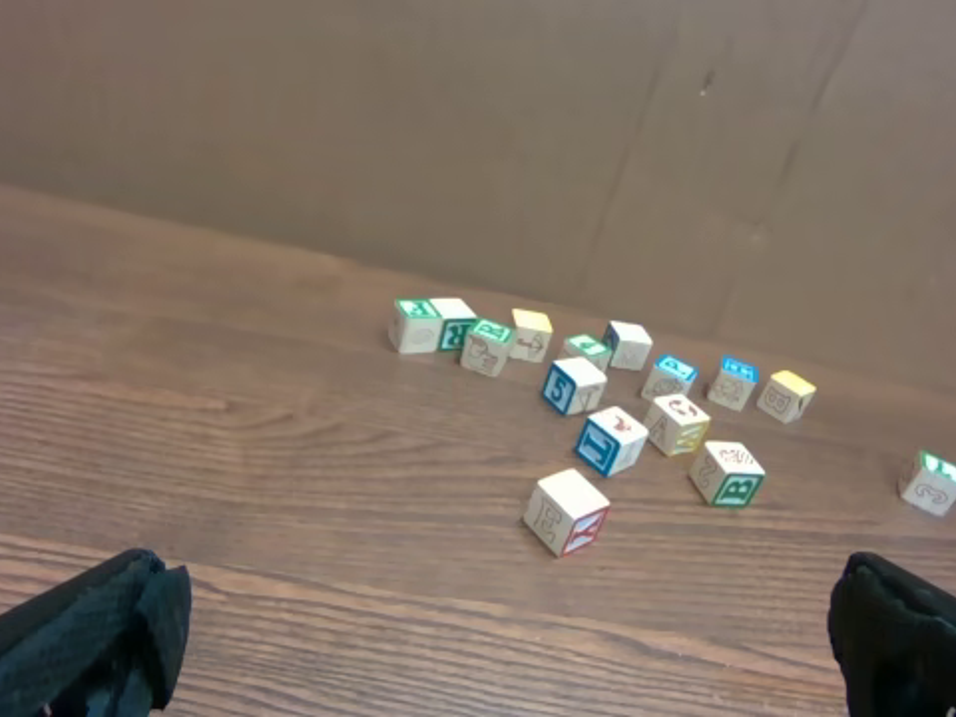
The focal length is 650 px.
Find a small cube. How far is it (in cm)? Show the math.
Location: (566, 514)
Edges: (537, 483), (592, 538)
Span in pixels = sqrt((592 - 537)^2 + (538 - 483)^2) = 78 px
True span ≈ 4.2 cm
Depth = focal length * true span / span in pixels = 650 * 4.2 / 78 = 35.0 cm
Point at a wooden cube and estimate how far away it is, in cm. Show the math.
Location: (574, 385)
Edges: (563, 413), (585, 360)
Span in pixels = sqrt((585 - 563)^2 + (413 - 360)^2) = 57 px
True span ≈ 4.2 cm
Depth = focal length * true span / span in pixels = 650 * 4.2 / 57 = 47.9 cm
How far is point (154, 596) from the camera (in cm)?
9.2
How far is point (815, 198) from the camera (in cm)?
59.8
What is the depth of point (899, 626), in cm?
7.3
